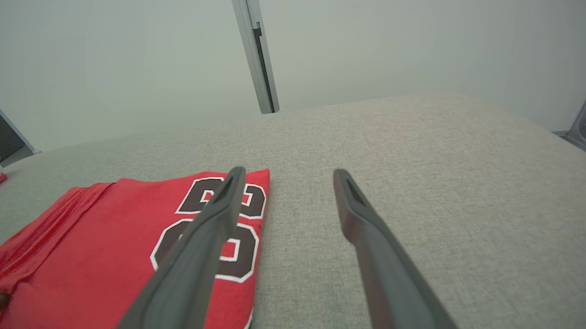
extra camera distance the surface at (x=105, y=96) compared to the surface at (x=397, y=190) = 20.0 inches
extra camera distance the surface at (x=347, y=139) compared to the surface at (x=85, y=246) = 4.5 inches
extra camera distance the surface at (x=489, y=34) compared to the garment at pixel (x=115, y=238) = 14.8 inches
extra camera distance the surface at (x=94, y=25) compared to the surface at (x=290, y=308) = 17.6 inches
line length the garment at pixel (x=115, y=238) to the surface at (x=489, y=34) = 34.1 inches
